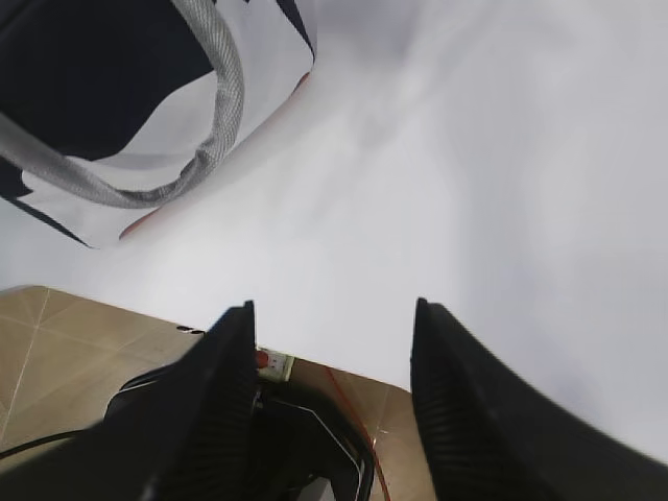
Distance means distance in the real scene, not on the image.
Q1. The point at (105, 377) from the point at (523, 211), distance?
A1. roughly 119.4 centimetres

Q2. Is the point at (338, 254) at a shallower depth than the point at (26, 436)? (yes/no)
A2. yes

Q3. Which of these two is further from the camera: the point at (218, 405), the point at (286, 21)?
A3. the point at (286, 21)

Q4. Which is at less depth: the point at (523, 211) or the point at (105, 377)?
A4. the point at (523, 211)

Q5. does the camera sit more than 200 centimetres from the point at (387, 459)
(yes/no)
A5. no

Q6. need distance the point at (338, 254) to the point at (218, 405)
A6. roughly 32.7 centimetres

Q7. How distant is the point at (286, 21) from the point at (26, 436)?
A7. roughly 134.1 centimetres

